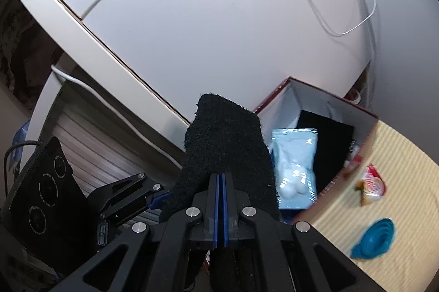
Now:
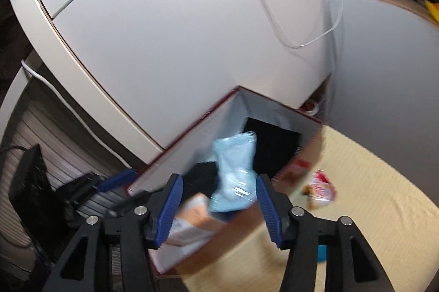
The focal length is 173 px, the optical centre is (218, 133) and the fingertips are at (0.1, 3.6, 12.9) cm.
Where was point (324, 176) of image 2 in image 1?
[375, 170]
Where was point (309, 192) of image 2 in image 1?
[363, 187]
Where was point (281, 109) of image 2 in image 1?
[334, 101]
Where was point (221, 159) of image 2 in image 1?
[279, 151]
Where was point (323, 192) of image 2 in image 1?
[374, 187]
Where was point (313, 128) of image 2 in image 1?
[368, 122]
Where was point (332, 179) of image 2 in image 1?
[381, 173]
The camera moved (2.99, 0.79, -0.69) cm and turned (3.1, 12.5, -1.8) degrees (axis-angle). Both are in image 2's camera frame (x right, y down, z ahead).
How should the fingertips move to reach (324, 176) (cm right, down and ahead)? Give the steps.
Match in image 1: (375, 170)
Lens distortion: too large to triangulate
Estimated depth ~ 24.3 cm
Right of the camera ~ 17.7 cm
Down from the camera ~ 7.2 cm
Offset = (right, down, depth) - fingertips = (17.7, 7.2, 24.3) - (0.1, 3.6, 12.9) = (17.6, 3.6, 11.4) cm
Between the fingers? no
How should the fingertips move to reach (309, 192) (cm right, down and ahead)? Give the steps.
Match in image 1: (363, 187)
Lens distortion: too large to triangulate
Estimated depth ~ 22.9 cm
Right of the camera ~ 14.0 cm
Down from the camera ~ 9.1 cm
Offset = (right, down, depth) - fingertips = (14.0, 9.1, 22.9) - (0.1, 3.6, 12.9) = (13.9, 5.5, 10.0) cm
Between the fingers? no
